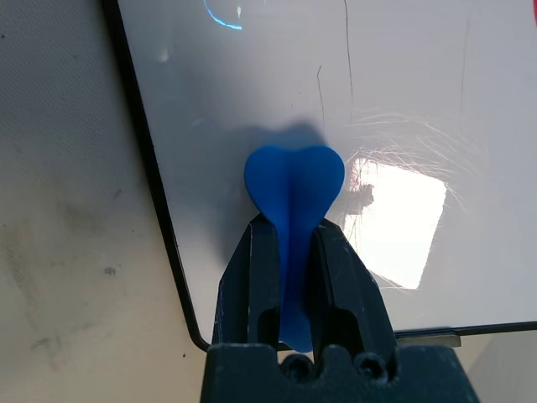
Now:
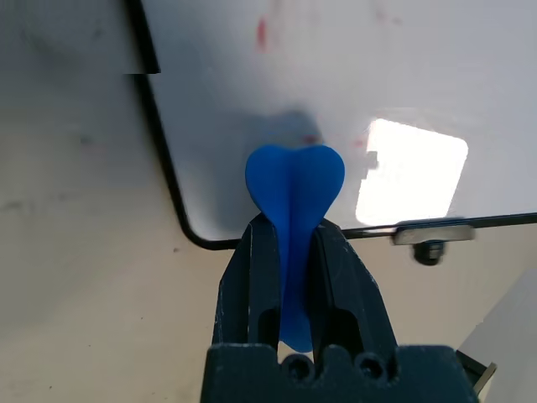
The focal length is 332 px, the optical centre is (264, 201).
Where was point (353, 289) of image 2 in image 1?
on the gripper
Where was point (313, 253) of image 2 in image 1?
on the gripper
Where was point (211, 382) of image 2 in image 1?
on the gripper
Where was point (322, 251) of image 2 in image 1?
on the gripper
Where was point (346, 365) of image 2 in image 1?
on the gripper
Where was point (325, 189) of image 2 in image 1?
on the gripper
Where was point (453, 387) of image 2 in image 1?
on the gripper
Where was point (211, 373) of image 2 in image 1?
on the gripper
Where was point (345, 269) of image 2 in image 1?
on the gripper
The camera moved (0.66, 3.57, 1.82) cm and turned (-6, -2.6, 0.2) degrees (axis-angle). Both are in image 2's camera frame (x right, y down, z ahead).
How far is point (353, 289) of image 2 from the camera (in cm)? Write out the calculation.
In image 1: it moves with the camera, so can't triangulate
Estimated depth ≈ 8.3 cm
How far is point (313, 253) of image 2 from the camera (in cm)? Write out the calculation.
In image 1: it moves with the camera, so can't triangulate
Estimated depth ≈ 10.1 cm
